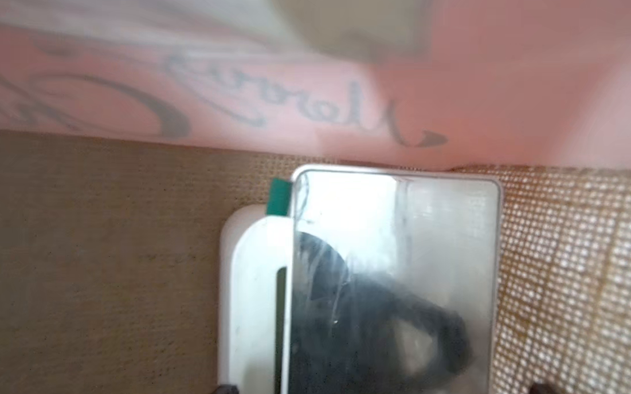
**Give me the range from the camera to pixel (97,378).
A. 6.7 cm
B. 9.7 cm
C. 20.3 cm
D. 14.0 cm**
D.

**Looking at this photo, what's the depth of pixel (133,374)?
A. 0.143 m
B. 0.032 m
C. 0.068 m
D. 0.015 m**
A.

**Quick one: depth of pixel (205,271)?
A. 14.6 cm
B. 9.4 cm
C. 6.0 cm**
A.

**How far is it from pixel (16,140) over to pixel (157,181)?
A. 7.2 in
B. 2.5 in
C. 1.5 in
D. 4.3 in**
C.

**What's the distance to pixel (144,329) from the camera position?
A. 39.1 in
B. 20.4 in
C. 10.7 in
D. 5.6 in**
D.

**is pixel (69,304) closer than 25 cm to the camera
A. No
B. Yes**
B.

